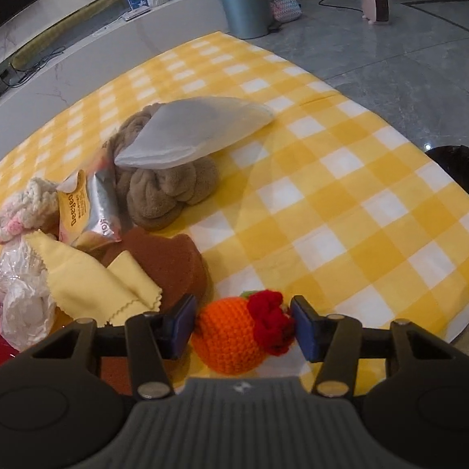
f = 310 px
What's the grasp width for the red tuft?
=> 1.7 cm or so.
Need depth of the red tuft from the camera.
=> Around 12.1 cm.
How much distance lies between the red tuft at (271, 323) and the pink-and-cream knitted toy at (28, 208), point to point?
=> Somewhere around 23.3 cm.
